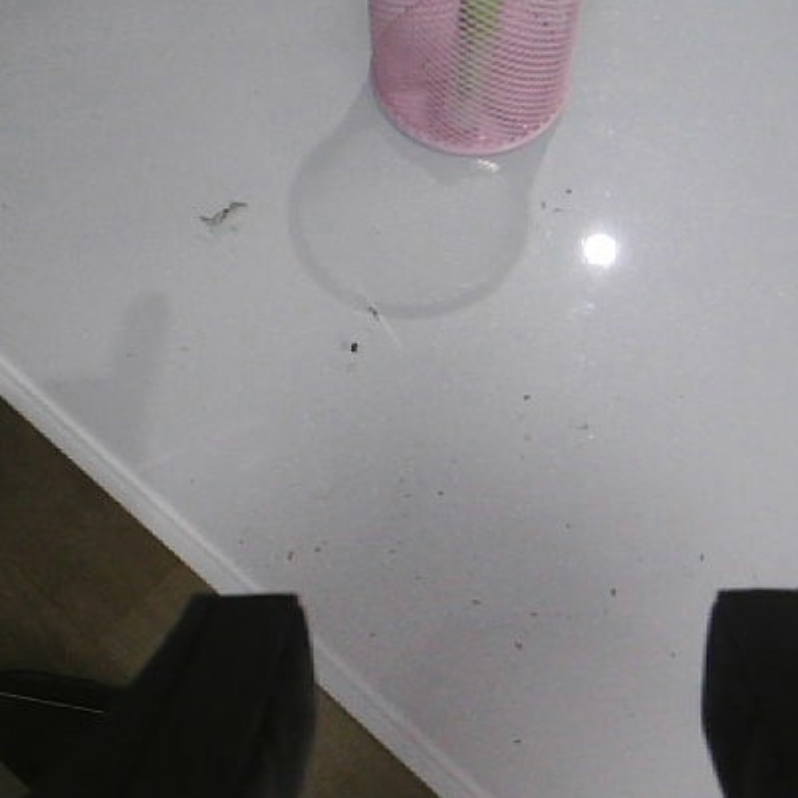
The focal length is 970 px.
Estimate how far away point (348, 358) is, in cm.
35.5
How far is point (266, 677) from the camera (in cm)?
9.1
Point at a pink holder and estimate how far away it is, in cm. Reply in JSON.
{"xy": [473, 28], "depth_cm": 32.7}
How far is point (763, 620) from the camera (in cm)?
10.0
